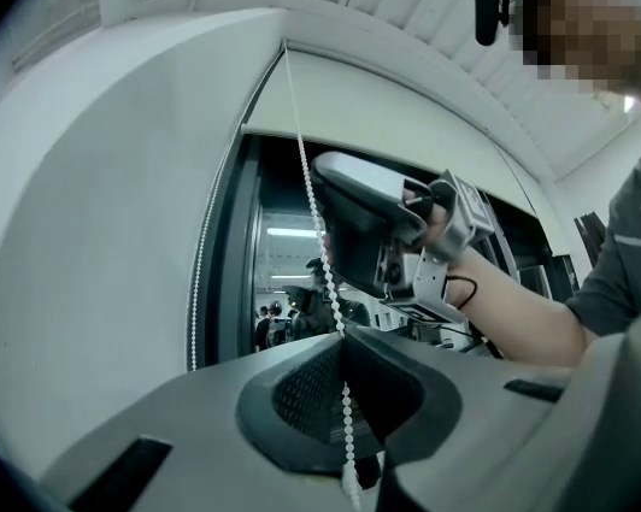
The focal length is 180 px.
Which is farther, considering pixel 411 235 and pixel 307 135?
pixel 307 135

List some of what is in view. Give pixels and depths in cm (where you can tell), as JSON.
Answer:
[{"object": "pale blind", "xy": [376, 118], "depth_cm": 49.2}, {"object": "chain", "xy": [310, 198]}]

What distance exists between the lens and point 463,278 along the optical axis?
0.15m

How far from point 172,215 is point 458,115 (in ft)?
5.66

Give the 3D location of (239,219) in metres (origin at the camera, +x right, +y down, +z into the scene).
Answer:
(-0.157, -0.068, 0.334)

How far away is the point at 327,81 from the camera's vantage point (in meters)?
0.53

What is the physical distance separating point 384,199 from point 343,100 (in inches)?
23.66

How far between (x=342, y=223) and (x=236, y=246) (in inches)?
8.88

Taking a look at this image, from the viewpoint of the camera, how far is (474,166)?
58.5cm

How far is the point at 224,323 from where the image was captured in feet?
0.88

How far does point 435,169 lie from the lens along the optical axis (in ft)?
1.51

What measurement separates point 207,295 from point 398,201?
0.28 metres

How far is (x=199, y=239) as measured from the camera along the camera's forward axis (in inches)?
10.24

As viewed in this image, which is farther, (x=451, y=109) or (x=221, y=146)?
(x=451, y=109)

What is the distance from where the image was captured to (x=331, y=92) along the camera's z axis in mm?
501

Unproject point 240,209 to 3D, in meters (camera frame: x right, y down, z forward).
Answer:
(-0.160, -0.091, 0.342)

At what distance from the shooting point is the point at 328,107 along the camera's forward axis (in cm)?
44.7

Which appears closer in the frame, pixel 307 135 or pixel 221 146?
pixel 221 146
